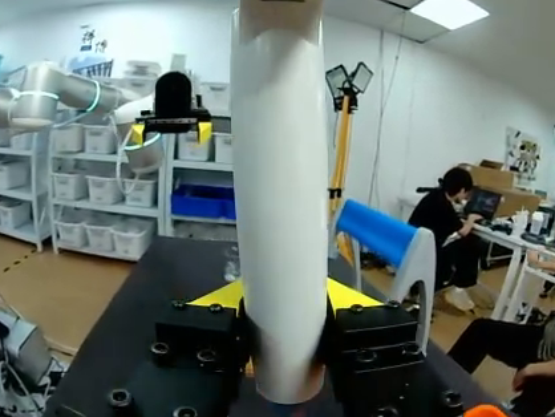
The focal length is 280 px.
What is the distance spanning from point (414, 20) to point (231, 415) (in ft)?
10.621

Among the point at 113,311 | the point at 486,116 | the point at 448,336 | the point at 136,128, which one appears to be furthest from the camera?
the point at 486,116

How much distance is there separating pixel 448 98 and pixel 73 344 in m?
4.289

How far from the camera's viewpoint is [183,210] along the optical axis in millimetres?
2105

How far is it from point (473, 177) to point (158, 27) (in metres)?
3.941

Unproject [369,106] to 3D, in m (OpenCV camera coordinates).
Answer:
(0.977, -1.063, 2.715)

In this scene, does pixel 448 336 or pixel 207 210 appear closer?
pixel 448 336

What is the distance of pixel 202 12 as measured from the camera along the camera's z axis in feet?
7.381

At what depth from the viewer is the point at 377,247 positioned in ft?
1.534

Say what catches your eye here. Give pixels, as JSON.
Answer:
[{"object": "pipette", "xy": [283, 174]}]

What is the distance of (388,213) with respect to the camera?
3041 mm

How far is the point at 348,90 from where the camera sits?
1.955 metres

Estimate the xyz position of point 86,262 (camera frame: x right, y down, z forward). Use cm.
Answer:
(-170.6, 52.6, 206.9)

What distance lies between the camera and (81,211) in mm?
2272

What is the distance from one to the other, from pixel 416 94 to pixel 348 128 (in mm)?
1289

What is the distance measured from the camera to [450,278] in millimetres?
1727

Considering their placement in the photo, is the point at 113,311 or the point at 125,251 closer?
the point at 113,311

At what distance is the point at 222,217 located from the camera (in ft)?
7.103
